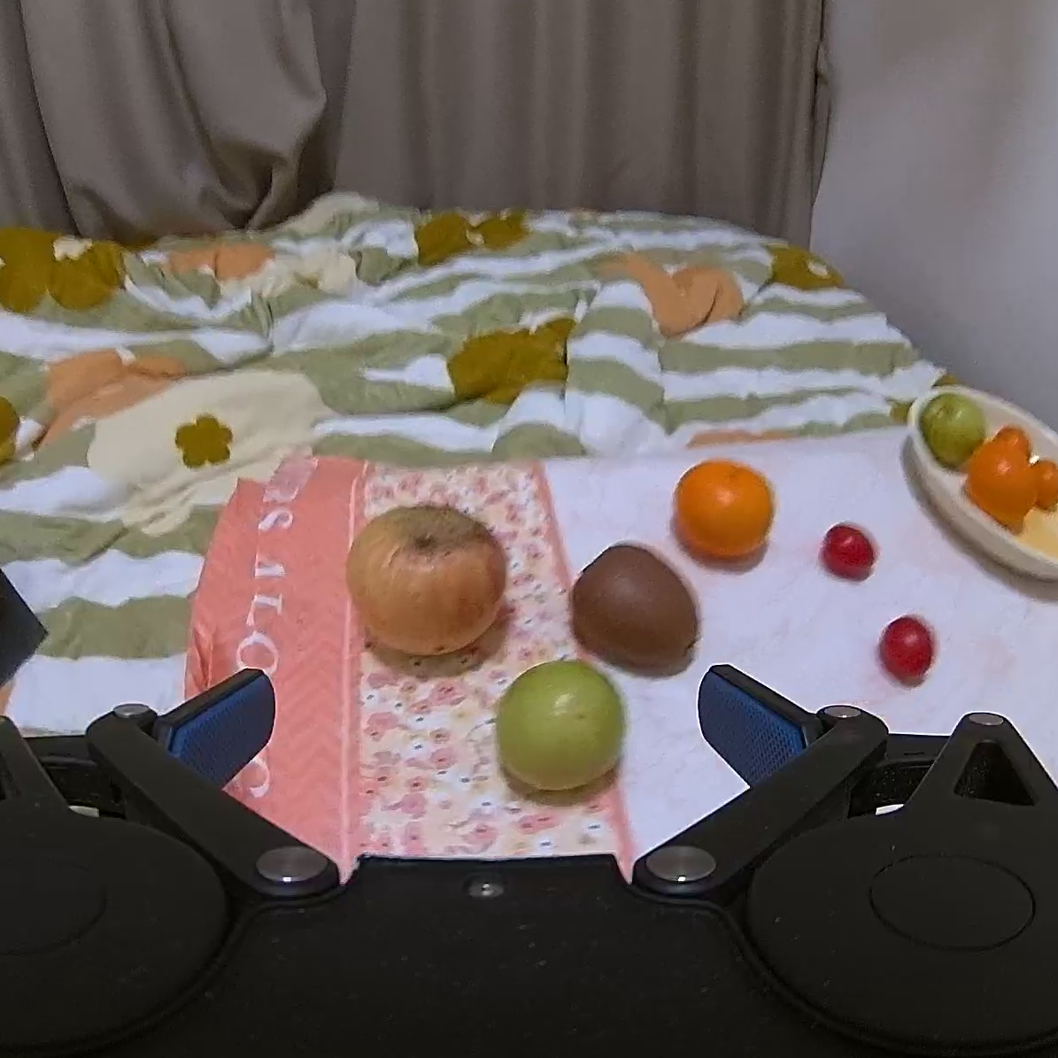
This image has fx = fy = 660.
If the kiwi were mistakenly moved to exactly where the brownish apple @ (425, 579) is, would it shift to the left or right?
left
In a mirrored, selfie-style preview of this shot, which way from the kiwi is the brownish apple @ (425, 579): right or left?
right
